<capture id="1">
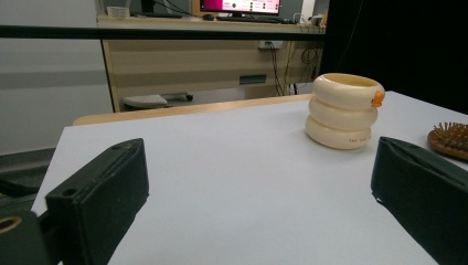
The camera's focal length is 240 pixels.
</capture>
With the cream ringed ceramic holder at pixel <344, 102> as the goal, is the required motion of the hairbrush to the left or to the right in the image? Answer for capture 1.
left
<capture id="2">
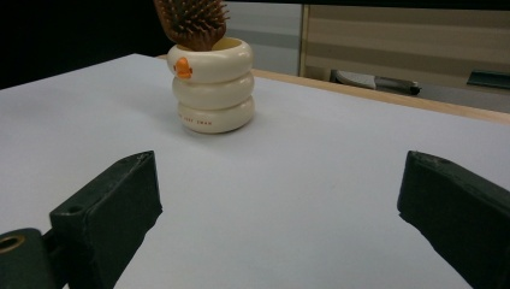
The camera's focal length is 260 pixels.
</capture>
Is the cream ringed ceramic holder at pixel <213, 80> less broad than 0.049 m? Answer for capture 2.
no
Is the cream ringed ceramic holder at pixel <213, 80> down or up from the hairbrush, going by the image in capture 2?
down
